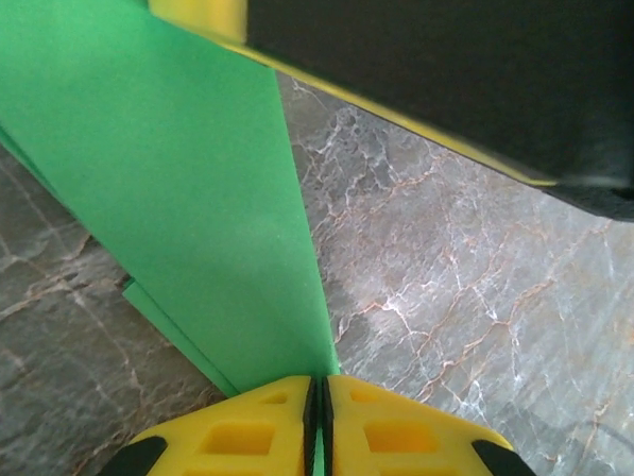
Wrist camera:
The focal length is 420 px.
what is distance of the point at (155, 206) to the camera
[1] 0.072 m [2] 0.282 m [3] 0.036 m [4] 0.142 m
[1] 0.072 m
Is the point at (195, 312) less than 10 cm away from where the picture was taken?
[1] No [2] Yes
[2] Yes
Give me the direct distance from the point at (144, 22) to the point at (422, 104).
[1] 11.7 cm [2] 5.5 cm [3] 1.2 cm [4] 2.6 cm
[2] 5.5 cm
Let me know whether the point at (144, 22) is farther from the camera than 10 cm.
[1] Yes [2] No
[2] No
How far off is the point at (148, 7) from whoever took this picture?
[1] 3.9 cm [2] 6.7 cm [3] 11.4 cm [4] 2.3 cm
[2] 6.7 cm
